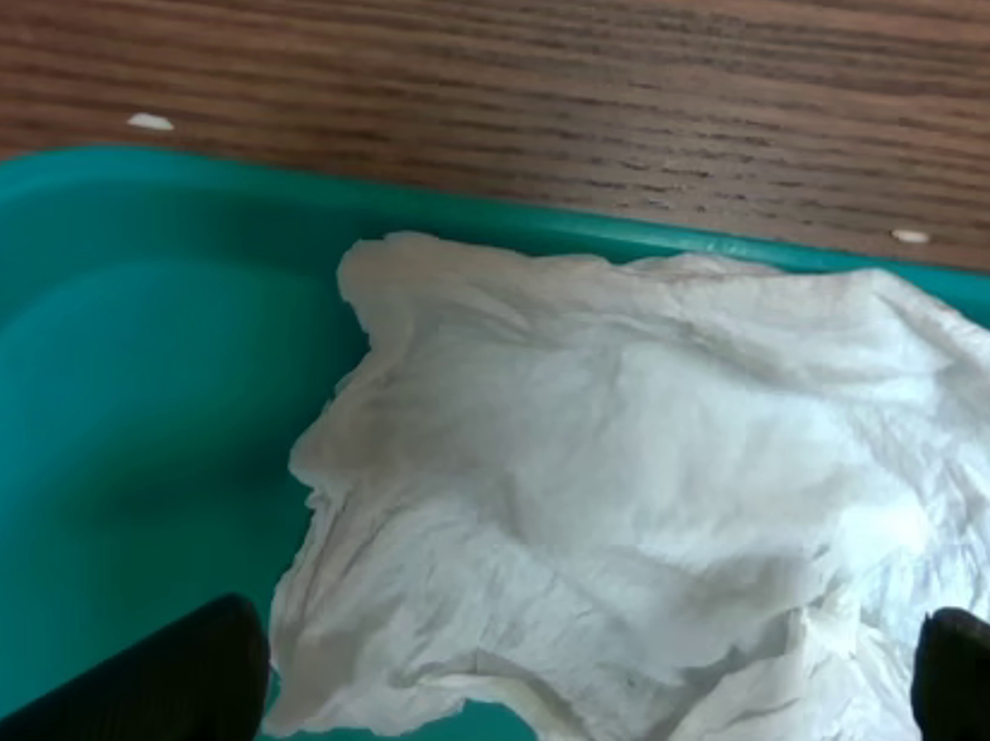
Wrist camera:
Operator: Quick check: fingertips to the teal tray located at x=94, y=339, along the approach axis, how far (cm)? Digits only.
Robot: 3.9
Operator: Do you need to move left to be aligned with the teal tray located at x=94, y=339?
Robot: Yep
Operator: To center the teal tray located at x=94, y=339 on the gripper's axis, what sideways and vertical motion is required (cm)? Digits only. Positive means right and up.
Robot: -7.7, 2.3
